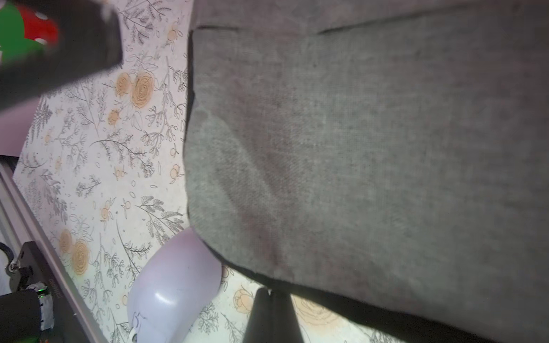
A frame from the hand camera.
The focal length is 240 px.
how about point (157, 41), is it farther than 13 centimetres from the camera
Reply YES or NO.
YES.
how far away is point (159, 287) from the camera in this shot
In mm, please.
177 millimetres.
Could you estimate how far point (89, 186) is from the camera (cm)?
29.5 centimetres.
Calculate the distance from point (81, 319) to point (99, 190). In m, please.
0.139 metres.
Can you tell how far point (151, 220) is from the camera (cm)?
24.0 centimetres.
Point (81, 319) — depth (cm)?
27.1 centimetres.
